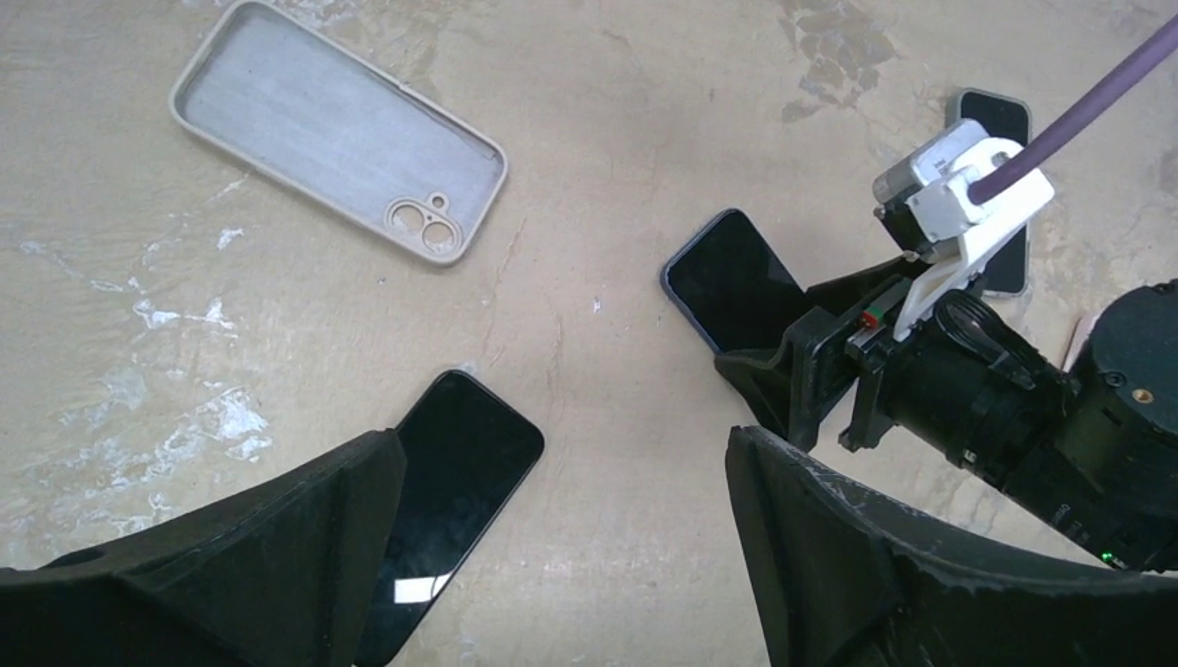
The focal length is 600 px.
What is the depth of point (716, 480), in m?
0.368
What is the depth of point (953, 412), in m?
0.248
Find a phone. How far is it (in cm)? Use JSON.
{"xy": [473, 443], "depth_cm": 31.5}
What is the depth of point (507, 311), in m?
0.331
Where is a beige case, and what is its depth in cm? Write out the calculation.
Pixel: (279, 97)
Edge pixels: (305, 193), (377, 70)
Span in pixels = √((377 - 305)² + (193 - 70)²) = 143 px
Physical span ≈ 7.6 cm
Depth = focal length · physical span / span in pixels = 600 · 7.6 / 143 = 31.9 cm
